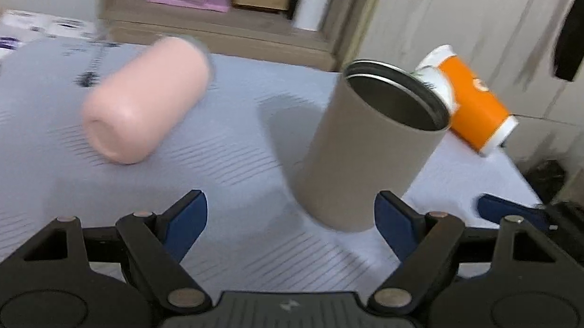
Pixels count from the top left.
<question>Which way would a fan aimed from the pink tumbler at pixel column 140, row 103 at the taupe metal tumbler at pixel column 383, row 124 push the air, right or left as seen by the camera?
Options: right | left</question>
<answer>right</answer>
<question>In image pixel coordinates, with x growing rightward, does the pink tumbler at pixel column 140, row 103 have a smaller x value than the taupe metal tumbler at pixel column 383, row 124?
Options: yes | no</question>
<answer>yes</answer>
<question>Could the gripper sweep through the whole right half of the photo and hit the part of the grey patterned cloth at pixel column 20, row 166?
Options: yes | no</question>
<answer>no</answer>
